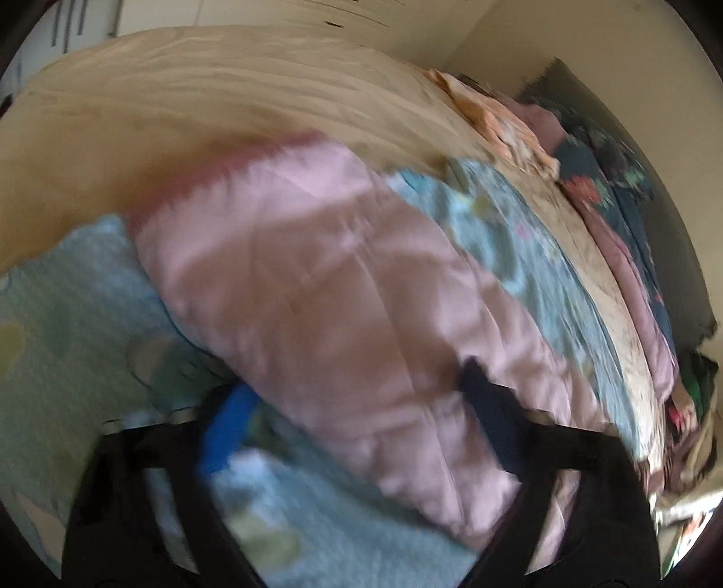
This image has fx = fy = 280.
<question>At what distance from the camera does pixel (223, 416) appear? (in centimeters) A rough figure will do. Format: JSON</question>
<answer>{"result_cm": 8}</answer>
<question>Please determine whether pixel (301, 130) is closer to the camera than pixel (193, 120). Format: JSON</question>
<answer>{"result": false}</answer>
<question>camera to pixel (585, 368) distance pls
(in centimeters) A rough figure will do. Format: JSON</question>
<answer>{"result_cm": 28}</answer>
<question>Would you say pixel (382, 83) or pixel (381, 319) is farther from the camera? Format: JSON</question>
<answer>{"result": "pixel (382, 83)"}</answer>
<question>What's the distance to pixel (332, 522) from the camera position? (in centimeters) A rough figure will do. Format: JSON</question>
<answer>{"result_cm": 10}</answer>
